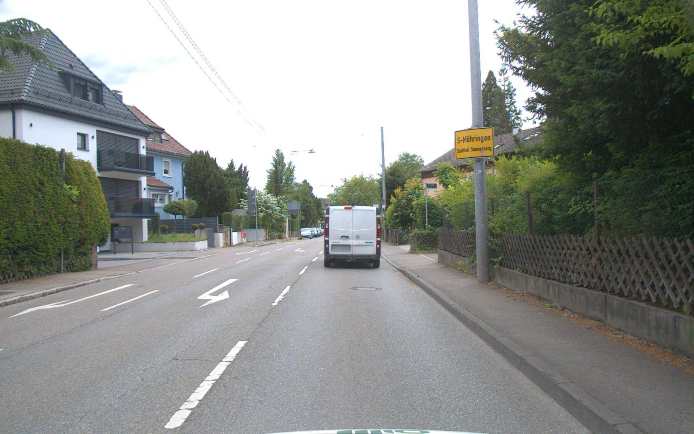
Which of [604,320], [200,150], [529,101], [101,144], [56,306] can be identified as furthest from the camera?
[200,150]

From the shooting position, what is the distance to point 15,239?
15.2 meters

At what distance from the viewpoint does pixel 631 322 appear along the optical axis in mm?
6692

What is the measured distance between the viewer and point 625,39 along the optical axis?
5.60 meters

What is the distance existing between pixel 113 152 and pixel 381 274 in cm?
2551

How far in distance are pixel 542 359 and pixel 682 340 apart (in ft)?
4.40

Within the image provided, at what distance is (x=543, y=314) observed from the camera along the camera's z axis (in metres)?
8.27

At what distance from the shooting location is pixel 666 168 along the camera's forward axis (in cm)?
662

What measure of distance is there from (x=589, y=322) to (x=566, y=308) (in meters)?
0.95

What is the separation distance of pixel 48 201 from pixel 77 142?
17.8 meters

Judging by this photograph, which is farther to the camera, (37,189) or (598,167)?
(37,189)

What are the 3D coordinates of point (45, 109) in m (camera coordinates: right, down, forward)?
(-15.92, -5.15, 30.26)

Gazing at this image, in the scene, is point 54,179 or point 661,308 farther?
point 54,179

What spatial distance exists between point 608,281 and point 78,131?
32.1m

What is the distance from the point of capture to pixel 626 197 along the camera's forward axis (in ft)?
24.4

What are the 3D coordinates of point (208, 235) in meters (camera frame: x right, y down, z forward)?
(-9.59, 1.41, 38.80)

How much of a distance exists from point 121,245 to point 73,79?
10.1 m

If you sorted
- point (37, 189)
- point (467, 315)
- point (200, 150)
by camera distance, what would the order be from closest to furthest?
point (467, 315) → point (37, 189) → point (200, 150)

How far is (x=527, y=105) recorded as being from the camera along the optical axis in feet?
33.8

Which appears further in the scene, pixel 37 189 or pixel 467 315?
pixel 37 189

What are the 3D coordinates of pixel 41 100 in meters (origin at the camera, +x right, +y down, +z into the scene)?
(-16.12, -5.59, 30.18)

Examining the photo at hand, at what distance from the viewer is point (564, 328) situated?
7.23 metres

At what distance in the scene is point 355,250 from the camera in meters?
18.1
